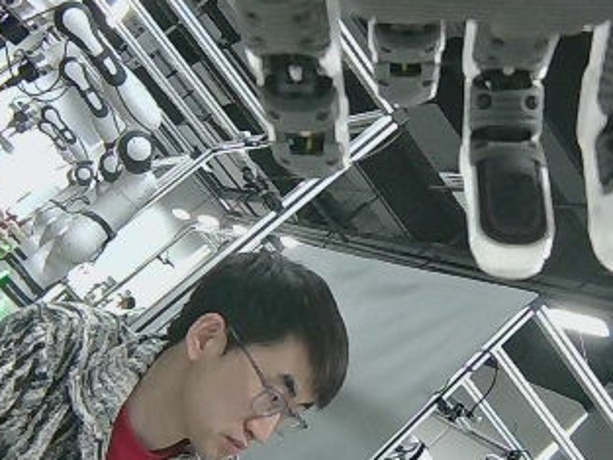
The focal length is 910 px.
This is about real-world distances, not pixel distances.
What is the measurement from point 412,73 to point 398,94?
0.040 ft

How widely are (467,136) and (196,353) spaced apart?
843mm

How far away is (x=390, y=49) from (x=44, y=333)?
90.9cm

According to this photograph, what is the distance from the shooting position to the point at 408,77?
21.2cm

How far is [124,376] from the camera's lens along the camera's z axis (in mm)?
1063

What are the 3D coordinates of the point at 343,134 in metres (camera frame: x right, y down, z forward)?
(0.008, -0.021, 0.200)

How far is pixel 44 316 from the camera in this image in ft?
3.460

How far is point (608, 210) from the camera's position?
0.529ft

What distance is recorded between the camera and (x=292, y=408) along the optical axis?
3.328 ft

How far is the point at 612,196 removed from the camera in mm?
160

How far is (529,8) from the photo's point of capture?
0.309 ft

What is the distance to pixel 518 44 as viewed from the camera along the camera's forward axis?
179 millimetres

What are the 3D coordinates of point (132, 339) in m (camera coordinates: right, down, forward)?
(-0.203, 0.129, 1.093)

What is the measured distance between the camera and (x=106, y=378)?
3.452 feet

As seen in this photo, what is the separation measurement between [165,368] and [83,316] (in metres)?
0.112

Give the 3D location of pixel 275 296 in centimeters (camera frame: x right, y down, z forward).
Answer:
(-3.4, 7.4, 101.2)
